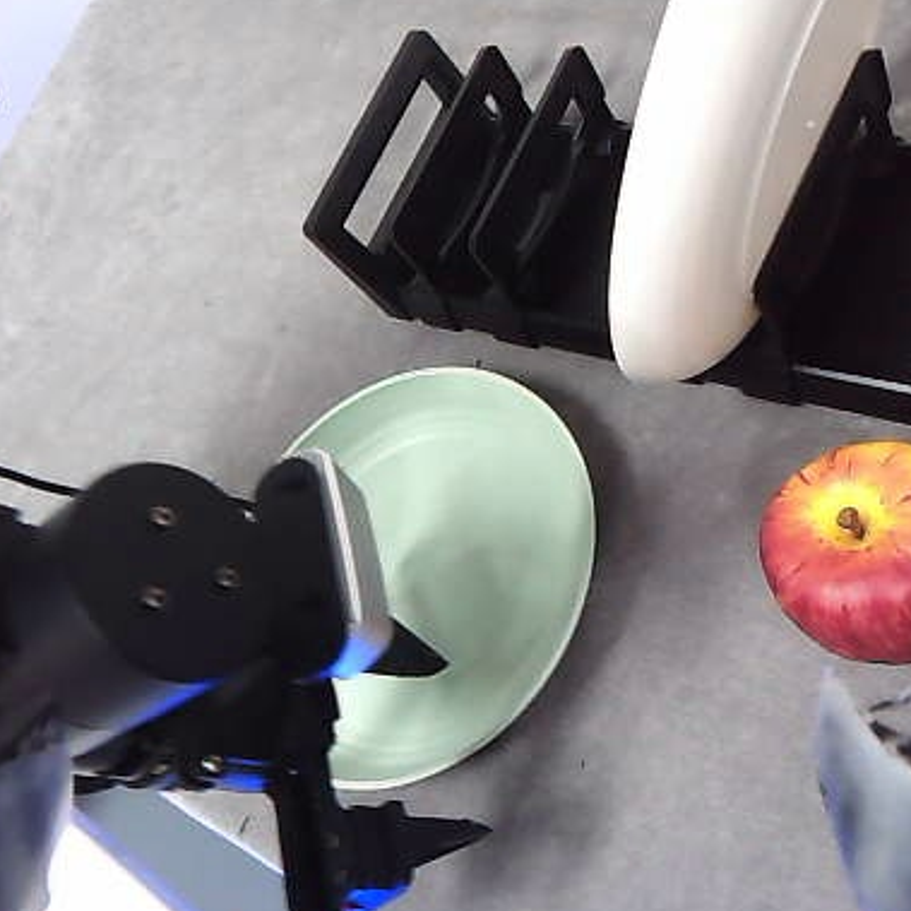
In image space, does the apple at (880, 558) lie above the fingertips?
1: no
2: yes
2
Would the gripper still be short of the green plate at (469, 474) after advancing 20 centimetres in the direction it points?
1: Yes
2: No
1
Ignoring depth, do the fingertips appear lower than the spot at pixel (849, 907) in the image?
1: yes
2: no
2
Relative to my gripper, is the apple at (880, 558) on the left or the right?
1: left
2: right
2
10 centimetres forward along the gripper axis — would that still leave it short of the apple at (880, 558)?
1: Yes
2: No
1
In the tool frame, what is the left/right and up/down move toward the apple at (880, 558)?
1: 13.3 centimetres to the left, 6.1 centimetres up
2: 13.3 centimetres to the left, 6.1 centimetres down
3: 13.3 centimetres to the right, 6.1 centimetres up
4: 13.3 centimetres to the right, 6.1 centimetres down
4
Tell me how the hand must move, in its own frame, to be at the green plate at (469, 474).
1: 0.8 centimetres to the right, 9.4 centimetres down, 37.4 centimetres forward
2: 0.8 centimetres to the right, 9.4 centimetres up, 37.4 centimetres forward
1
